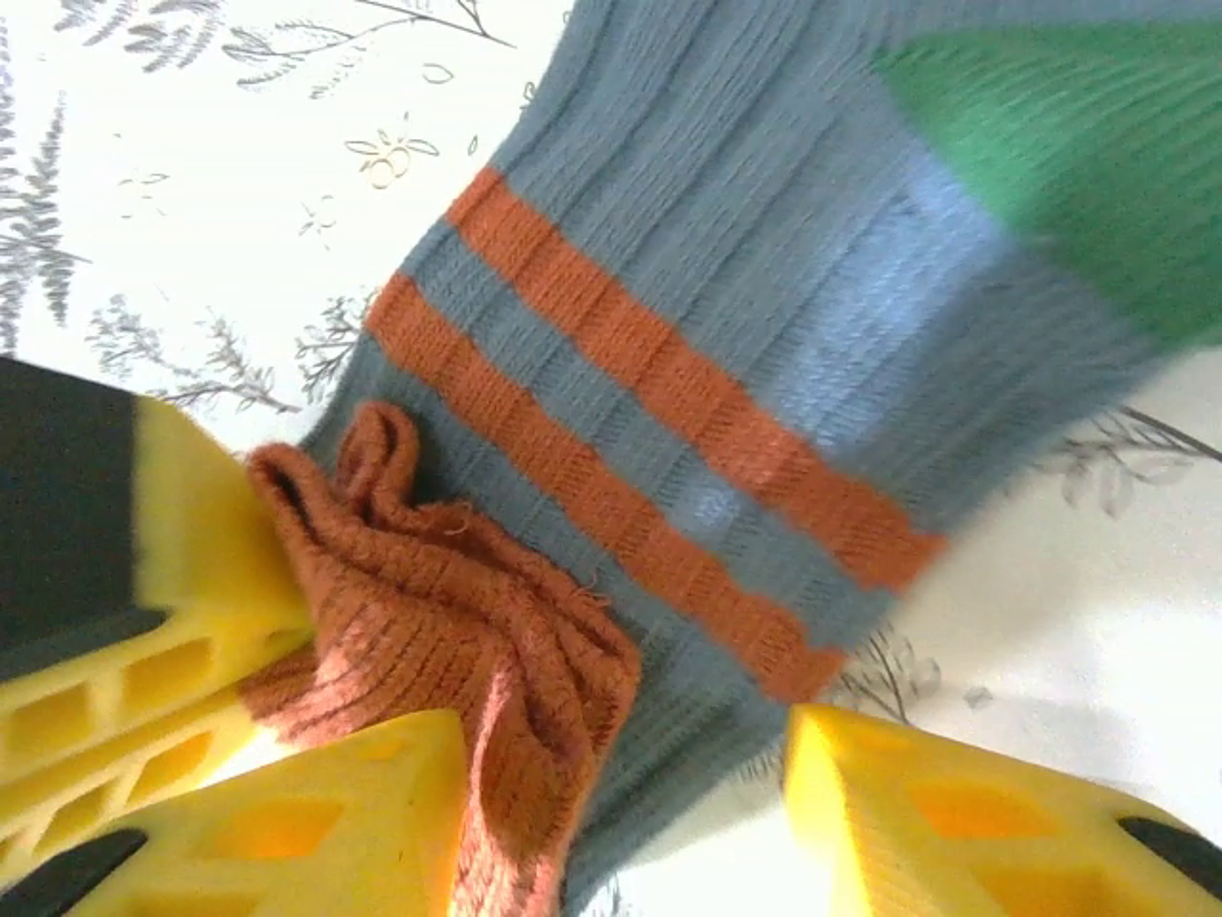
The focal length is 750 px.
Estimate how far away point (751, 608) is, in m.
0.102
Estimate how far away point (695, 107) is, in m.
0.103
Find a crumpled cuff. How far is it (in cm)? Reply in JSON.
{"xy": [457, 650], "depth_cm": 10.1}
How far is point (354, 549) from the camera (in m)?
0.102
